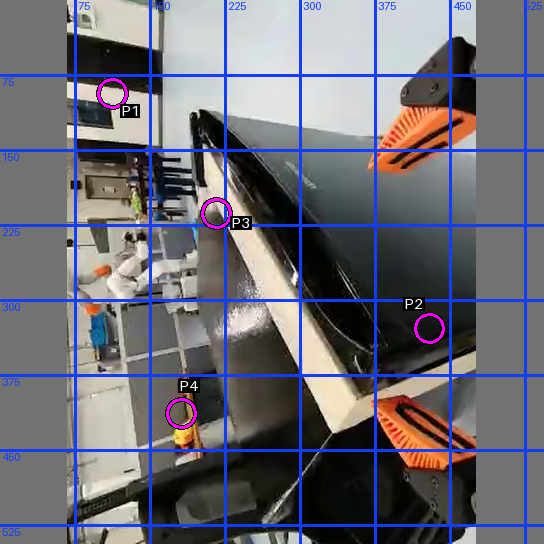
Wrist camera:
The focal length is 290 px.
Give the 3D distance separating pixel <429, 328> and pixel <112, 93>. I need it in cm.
810

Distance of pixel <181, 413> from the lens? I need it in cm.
267

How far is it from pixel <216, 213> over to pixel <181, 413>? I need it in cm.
273

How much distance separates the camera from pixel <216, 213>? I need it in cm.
41

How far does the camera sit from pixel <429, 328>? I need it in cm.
17

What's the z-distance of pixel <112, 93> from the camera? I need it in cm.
658

